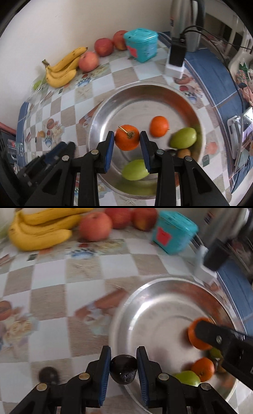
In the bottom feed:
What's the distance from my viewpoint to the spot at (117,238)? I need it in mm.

Roughly 305mm.

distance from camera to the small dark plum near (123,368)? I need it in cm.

Depth: 10.7cm.

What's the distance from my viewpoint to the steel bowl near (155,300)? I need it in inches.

Estimated at 9.1in.

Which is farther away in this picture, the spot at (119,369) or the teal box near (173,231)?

The teal box near (173,231), I'd say.

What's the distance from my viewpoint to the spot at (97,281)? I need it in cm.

Around 23.7cm.

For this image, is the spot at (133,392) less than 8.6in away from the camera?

yes

